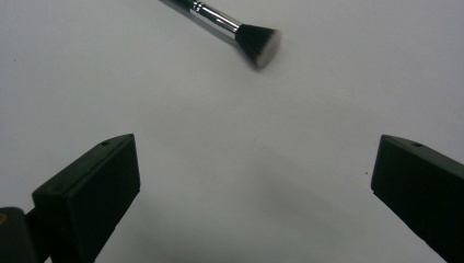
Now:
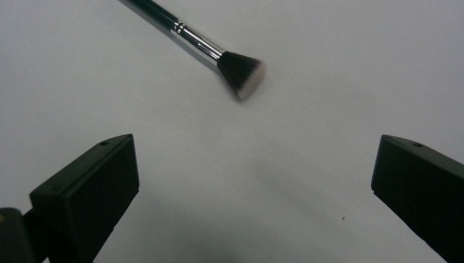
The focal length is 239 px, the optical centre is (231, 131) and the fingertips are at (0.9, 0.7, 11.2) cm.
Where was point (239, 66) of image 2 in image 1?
[257, 34]
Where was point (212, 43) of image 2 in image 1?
[230, 17]
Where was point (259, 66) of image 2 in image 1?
[276, 33]
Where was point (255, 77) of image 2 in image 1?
[273, 42]
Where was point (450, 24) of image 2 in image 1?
out of view
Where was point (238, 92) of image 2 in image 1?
[256, 59]
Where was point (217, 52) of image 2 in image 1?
[234, 25]
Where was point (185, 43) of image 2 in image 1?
[203, 21]
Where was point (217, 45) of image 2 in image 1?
[234, 20]
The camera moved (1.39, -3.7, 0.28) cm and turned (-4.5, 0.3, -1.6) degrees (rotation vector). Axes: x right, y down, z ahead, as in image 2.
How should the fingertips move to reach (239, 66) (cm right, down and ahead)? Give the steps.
Same point in image 1: (257, 34)
Lens distortion: small
Corrected for the turn = (257, 34) rotated by (4.5, -0.3, 1.6) degrees = (260, 12)
Shift in y = 12 - 66 = -54 px
Pixels from centre = 12 - 131 = -119 px
Depth = (focal length · move down - pixels from centre · move ahead) / shift = (239 · (-3.7) - (-119) · 0.28) / (-54) = (-884.3 - (-33.32)) / (-54) = -850.98 / (-54) = 15.8 cm
Right of the camera = (x - centre x) · depth / focal length = (239 - 231) · 15.8 / 239 = 0.5 cm
Down from the camera = (y - centre y) · depth / focal length = (66 - 131) · 15.8 / 239 = -4.3 cm
From the fingertips = (right, down, depth) - fingertips = (0.5, -4.3, 15.8) - (0.9, 0.7, 11.2) = (-0.4, -5.0, 4.6) cm
Is that point where the fingertips would close? no
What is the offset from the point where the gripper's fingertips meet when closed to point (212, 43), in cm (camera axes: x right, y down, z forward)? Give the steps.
Same point in image 1: (230, 17)
Lens distortion: small
Corrected for the turn = (230, 17) rotated by (4.5, -0.3, 1.6) degrees = (232, -7)
Shift in y = -7 - 43 = -50 px
Pixels from centre = -7 - 131 = -138 px
Depth = (focal length · move down - pixels from centre · move ahead) / shift = (239 · (-3.7) - (-138) · 0.28) / (-50) = (-884.3 - (-38.64)) / (-50) = -845.66 / (-50) = 16.9 cm
Right of the camera = (x - centre x) · depth / focal length = (212 - 231) · 16.9 / 239 = -1.3 cm
Down from the camera = (y - centre y) · depth / focal length = (43 - 131) · 16.9 / 239 = -6.2 cm
From the fingertips = (right, down, depth) - fingertips = (-1.3, -6.2, 16.9) - (0.9, 0.7, 11.2) = (-2.2, -6.9, 5.7) cm
Is that point where the fingertips would close? no
